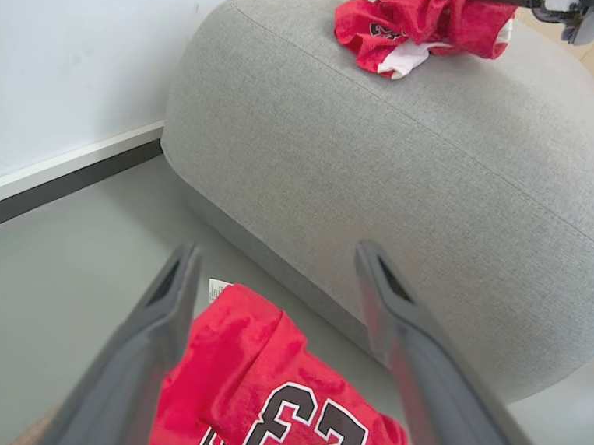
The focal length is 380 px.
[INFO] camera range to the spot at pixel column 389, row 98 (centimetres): 38
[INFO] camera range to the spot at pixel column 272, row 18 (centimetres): 41
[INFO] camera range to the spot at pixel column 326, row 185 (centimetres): 40
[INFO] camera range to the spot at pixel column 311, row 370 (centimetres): 32
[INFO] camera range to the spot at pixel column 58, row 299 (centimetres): 44
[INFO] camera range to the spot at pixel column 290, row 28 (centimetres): 40
